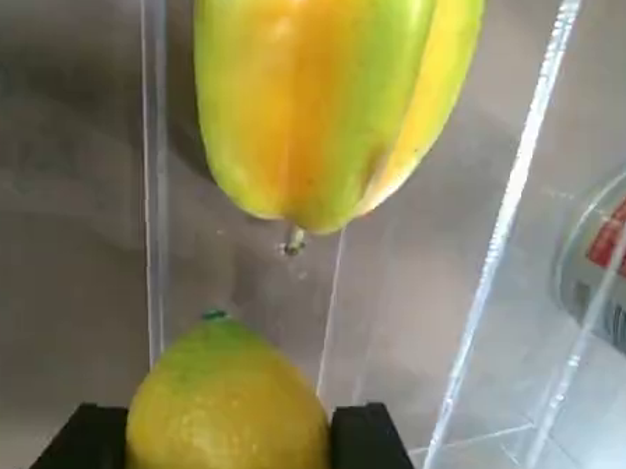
**How long would a straight line from the yellow fruit at (225,448) to point (64,177) be? A rough figure will do.**
~9 centimetres

**What is the distance between the camera and point (64,177)? A rough figure will do.**
~16 centimetres

**what is distance of point (178,60) to the camera
A rough figure will do.**
~16 centimetres

**Where along the depth axis is point (516,380), counting from the camera? A rough figure will do.**
~30 centimetres

**I want to know how far the yellow fruit at (225,448) is from the camera. A rough figure will do.**
~12 centimetres

**Is point (608,318) less than 6 centimetres from the camera? (yes/no)**
no

**the depth at point (127,438)? A rough figure will do.**
~12 centimetres

